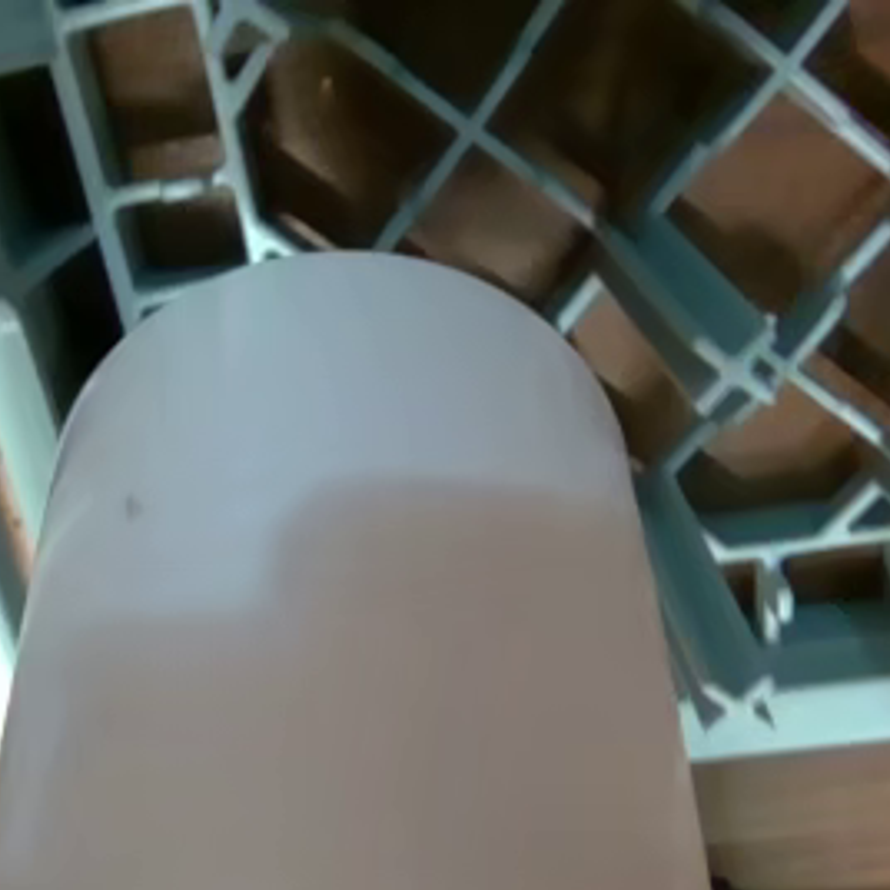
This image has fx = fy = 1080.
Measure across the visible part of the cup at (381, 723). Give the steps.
Real size ≈ 5.7 cm
Opposite edges: (8, 723), (679, 723)
Apparent size = 679 - 8 = 671 px
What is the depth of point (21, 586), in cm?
15.9
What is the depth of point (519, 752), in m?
0.077
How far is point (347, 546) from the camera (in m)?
0.085
